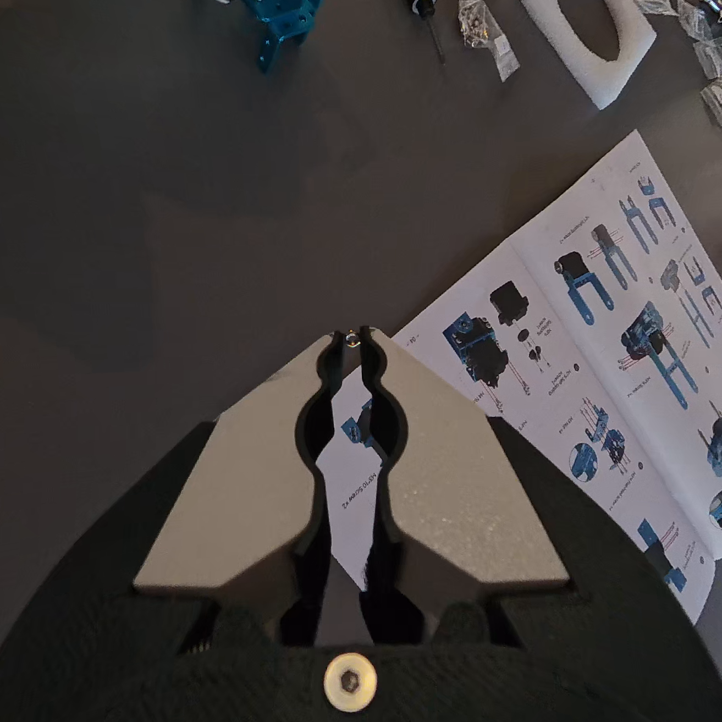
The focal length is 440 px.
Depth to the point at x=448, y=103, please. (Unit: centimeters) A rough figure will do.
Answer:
Approx. 29 centimeters
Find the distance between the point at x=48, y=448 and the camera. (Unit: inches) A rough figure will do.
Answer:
Approx. 6 inches
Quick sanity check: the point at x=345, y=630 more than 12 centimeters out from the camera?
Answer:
Yes
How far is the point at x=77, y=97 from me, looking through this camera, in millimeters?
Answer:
Approx. 189 millimeters
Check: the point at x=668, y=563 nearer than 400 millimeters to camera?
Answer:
Yes
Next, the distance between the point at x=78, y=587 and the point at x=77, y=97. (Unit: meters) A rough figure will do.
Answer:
Approx. 0.21 meters
